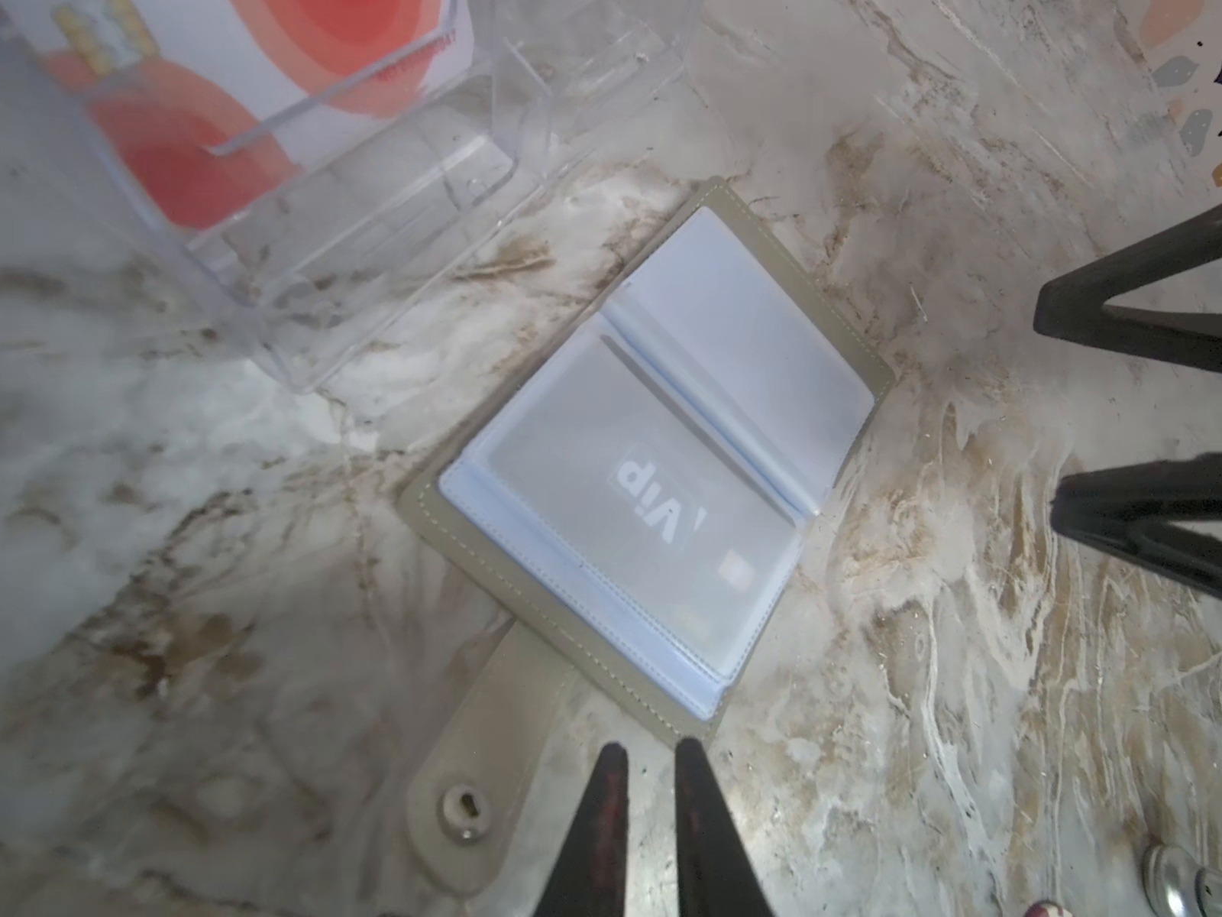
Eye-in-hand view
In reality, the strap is 0.025 m wide.
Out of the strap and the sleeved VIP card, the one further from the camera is the sleeved VIP card.
